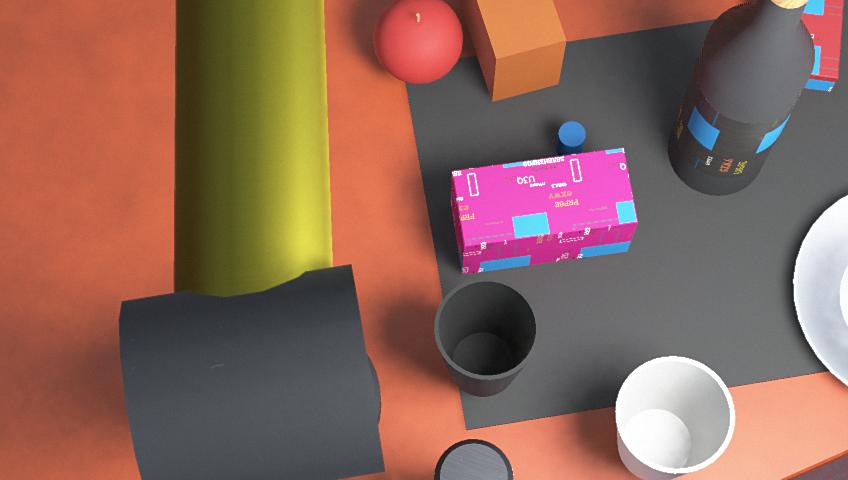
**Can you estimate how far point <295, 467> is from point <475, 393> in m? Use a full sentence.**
The distance of point <475, 393> from point <295, 467> is about 0.59 m.

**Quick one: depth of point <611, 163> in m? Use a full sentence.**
Looking through the camera, point <611, 163> is about 1.26 m away.

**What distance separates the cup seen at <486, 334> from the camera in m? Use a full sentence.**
The camera is separated from the cup seen at <486, 334> by 1.29 m.

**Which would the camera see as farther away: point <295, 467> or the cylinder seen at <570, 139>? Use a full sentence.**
In terms of distance to the camera, between point <295, 467> and the cylinder seen at <570, 139> the larger belongs to the cylinder seen at <570, 139>.

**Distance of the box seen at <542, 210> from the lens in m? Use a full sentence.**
The box seen at <542, 210> sits 1.25 m from the camera.

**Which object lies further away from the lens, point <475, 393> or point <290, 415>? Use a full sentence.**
Comparing how far point <475, 393> and point <290, 415> are from the camera, the farther is point <475, 393>.

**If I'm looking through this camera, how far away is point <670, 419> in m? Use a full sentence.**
The range from the camera to point <670, 419> is 1.27 m.

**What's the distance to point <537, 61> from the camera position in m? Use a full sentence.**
The depth of point <537, 61> is 1.30 m.

